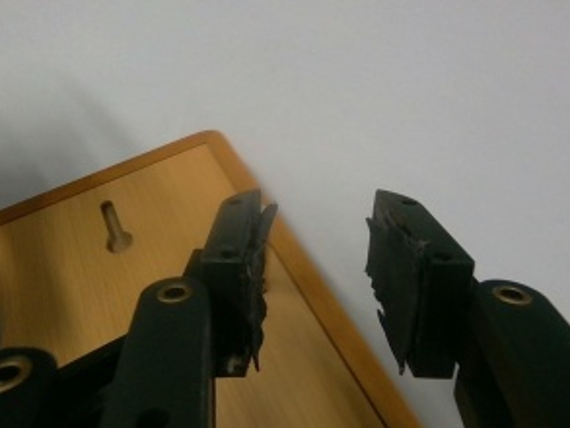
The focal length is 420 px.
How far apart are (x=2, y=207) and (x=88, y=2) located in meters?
0.21

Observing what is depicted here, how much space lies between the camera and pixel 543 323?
0.06m

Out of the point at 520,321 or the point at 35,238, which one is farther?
the point at 35,238

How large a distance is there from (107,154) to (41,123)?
0.05 metres

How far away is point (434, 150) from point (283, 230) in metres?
0.09

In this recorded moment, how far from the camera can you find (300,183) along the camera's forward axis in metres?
0.20

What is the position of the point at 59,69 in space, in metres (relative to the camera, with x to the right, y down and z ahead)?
(-0.148, -0.095, 0.270)

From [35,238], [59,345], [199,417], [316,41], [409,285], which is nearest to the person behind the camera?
[199,417]

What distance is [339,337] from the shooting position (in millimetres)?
153

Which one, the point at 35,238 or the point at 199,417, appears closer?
the point at 199,417

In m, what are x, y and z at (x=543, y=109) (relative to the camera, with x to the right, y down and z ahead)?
(0.137, -0.055, 0.225)

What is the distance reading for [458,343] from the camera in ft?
0.24

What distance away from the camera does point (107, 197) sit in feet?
0.64

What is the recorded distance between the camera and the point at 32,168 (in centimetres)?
21.4

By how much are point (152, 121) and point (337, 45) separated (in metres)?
0.13

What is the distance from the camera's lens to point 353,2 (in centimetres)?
30.6

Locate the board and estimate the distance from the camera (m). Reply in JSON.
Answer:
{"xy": [117, 267], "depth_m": 0.173}

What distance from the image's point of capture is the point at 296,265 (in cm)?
17.2
